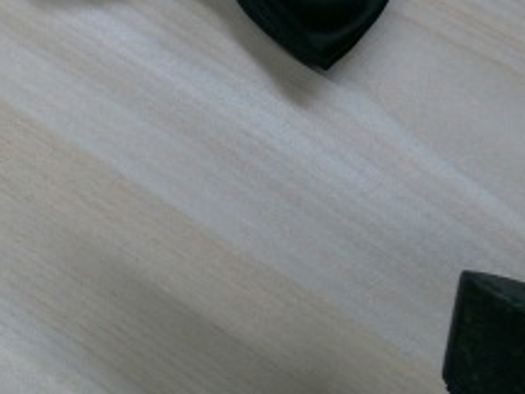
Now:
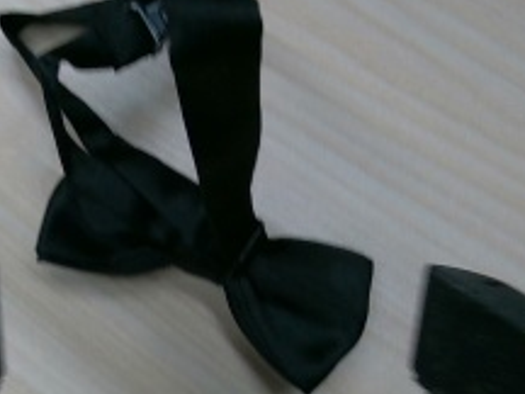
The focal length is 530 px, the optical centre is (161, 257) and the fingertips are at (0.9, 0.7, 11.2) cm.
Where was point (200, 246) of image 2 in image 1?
out of view
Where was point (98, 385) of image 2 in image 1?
[88, 100]
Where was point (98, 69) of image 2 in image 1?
out of view
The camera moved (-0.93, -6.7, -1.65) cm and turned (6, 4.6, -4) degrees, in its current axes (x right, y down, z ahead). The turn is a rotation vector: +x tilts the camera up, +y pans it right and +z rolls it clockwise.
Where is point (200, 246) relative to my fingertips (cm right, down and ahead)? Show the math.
Match in image 1: out of view, so can't triangulate
Estimated depth ≈ 16.1 cm
Right of the camera = (x - centre x) × depth / focal length = (200 - 161) × 16.1 / 530 = 1.2 cm
Down from the camera = (y - centre y) × depth / focal length = (246 - 257) × 16.1 / 530 = -0.3 cm
From the fingertips = (right, down, depth) - fingertips = (1.2, -0.3, 16.1) - (0.9, 0.7, 11.2) = (0.3, -1.0, 4.9) cm
Between the fingers? no
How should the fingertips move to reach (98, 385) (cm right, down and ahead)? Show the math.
Match in image 1: (88, 100)
Lens distortion: small
Without the rotation = (88, 100) rotated by (-6, -4.6, 4) degrees = (56, 151)
Disparity in y = 151 - 385 = -234 px
Pixels from centre = 151 - 257 = -106 px
Depth = (focal length × move down - pixels from centre × move ahead) / disparity = (530 × (-6.7) - (-106) × (-1.65)) / (-234) = (-3551 - 174.9) / (-234) = -3725.9 / (-234) = 15.9 cm
Right of the camera = (x - centre x) × depth / focal length = (98 - 161) × 15.9 / 530 = -1.9 cm
Down from the camera = (y - centre y) × depth / focal length = (385 - 257) × 15.9 / 530 = 3.8 cm
From the fingertips = (right, down, depth) - fingertips = (-1.9, 3.8, 15.9) - (0.9, 0.7, 11.2) = (-2.8, 3.1, 4.7) cm
Between the fingers? no
